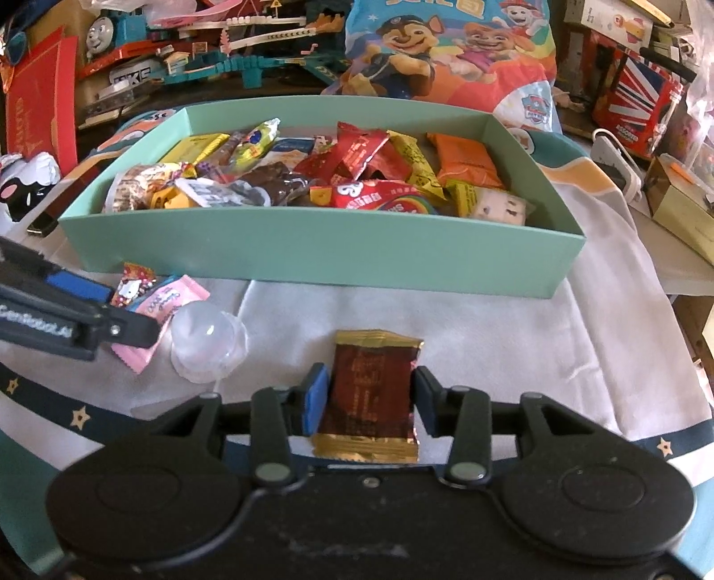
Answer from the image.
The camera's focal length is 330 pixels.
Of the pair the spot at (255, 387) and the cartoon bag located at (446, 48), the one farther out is the cartoon bag located at (446, 48).
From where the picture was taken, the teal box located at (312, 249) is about 8 inches away.
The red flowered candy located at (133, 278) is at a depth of 7 inches.
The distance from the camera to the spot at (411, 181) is 11 inches.
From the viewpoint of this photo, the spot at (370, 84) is 17 inches away.
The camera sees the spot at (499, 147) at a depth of 12 inches.
